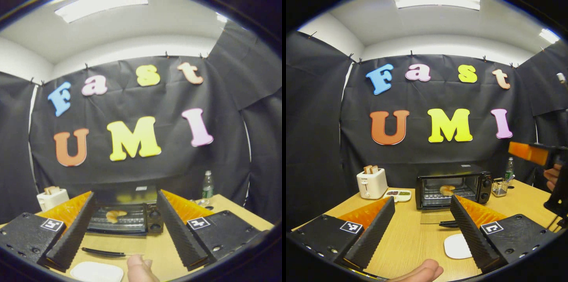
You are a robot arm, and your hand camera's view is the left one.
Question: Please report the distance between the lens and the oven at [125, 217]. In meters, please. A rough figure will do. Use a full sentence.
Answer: The estimated depth of the oven at [125, 217] from the camera is 0.51 m.

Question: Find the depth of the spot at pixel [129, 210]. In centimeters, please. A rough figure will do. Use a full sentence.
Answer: The range from the camera to the spot at pixel [129, 210] is 58 cm.

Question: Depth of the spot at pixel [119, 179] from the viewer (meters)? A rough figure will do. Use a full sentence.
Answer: The range from the camera to the spot at pixel [119, 179] is 0.82 m.

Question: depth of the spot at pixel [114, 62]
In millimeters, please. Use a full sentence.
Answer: The spot at pixel [114, 62] is at a depth of 1026 mm.

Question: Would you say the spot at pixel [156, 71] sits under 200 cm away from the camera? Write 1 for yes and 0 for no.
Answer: 1

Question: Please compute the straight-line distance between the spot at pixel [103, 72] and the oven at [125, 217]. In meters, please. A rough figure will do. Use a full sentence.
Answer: The distance separating the spot at pixel [103, 72] and the oven at [125, 217] is roughly 1.30 m.

